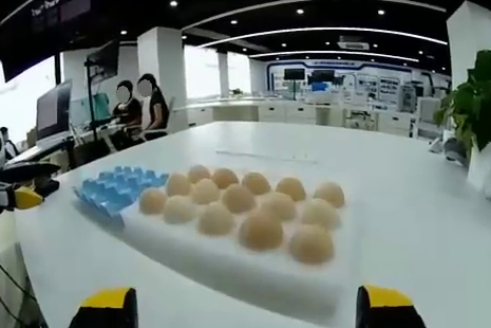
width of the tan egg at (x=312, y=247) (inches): 1.5
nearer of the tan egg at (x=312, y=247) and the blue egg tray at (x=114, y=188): tan egg
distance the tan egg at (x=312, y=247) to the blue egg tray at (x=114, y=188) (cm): 33.3
